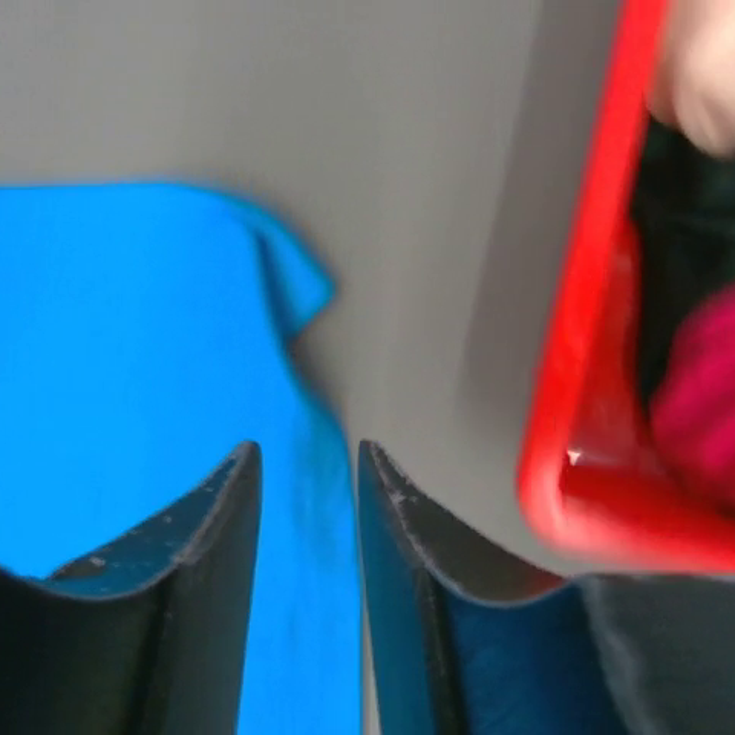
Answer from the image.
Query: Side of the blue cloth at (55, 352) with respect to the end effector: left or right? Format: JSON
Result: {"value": "left"}
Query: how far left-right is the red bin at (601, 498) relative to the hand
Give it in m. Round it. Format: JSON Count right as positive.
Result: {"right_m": 0.11}
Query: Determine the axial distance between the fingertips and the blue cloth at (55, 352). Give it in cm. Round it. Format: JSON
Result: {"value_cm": 13}
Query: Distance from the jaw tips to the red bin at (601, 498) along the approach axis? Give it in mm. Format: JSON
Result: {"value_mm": 27}
